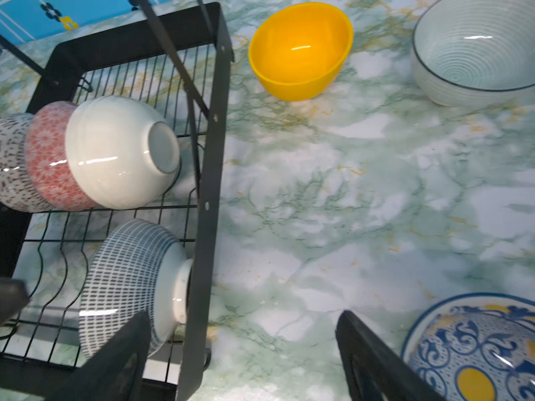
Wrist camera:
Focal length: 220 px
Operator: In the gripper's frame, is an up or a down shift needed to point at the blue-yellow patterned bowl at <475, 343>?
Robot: Shift down.
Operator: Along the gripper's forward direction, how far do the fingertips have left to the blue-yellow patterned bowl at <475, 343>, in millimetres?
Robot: Roughly 50 mm.
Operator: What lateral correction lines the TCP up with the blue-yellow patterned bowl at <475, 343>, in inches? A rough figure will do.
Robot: I'd say 7 in right.
